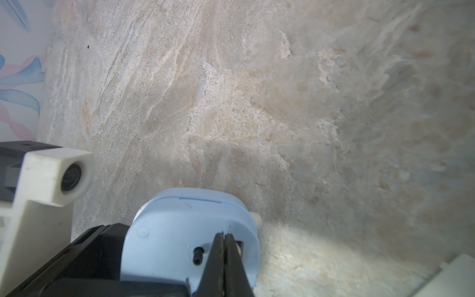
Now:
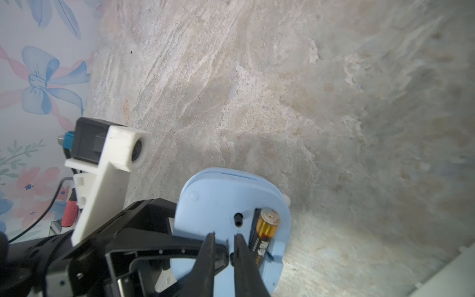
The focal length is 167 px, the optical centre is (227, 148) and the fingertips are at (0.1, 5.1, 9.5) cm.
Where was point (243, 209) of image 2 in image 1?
[203, 241]
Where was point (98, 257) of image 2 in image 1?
out of view
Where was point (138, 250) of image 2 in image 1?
out of view
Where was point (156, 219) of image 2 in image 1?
[111, 252]
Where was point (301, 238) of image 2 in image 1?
[278, 256]
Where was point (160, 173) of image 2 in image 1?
[126, 186]
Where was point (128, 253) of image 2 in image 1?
out of view
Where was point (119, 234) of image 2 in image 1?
[47, 290]
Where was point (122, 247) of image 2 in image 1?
out of view
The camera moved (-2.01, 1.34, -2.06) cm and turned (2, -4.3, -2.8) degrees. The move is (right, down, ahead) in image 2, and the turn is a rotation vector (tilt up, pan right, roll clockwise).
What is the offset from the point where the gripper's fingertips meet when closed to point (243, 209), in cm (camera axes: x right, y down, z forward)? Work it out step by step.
Match in image 1: (203, 241)
Lens distortion: small
Without the rotation = (203, 241) rotated by (-2, 4.3, 2.8) degrees = (211, 247)
Parallax in y = 247 - 209 = 38 px
Pixels from centre = 247 - 148 = 99 px
Depth = (focal length × move down - pixels from centre × move ahead) / parallax = (167 × 1.34 - 99 × (-2.06)) / 38 = (223.78 - (-203.94)) / 38 = 427.72 / 38 = 11.3 cm
Right of the camera ≈ 1.1 cm
Down from the camera ≈ 3.8 cm
From the fingertips = (right, down, depth) - fingertips = (1.1, 3.8, 11.3) - (0.1, 5.1, 9.5) = (1.0, -1.3, 1.8) cm
Would closing now pinch that exact spot? no
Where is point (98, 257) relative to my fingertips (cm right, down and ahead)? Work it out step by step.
Match in image 1: out of view, so can't triangulate
Depth ≈ 11.3 cm
Right of the camera ≈ -8.7 cm
Down from the camera ≈ 6.9 cm
From the fingertips = (right, down, depth) - fingertips = (-8.7, 6.9, 11.3) - (0.1, 5.1, 9.5) = (-8.8, 1.8, 1.8) cm
Would closing now pinch that exact spot? no
